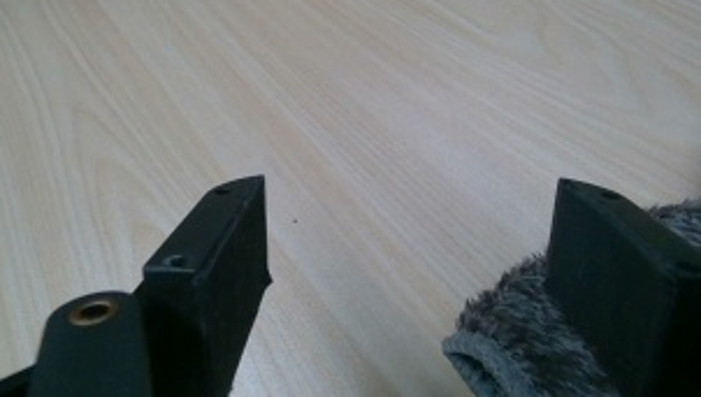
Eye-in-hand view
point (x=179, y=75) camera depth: 9.0 inches
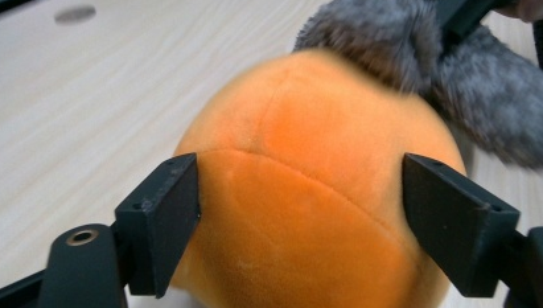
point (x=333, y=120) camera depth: 3.7 inches
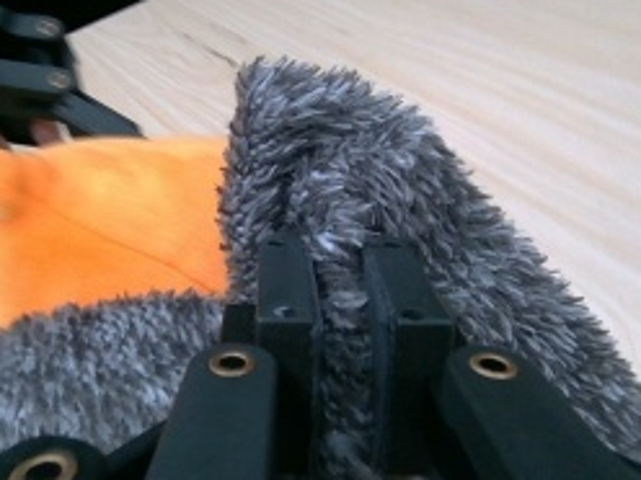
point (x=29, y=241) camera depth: 5.1 inches
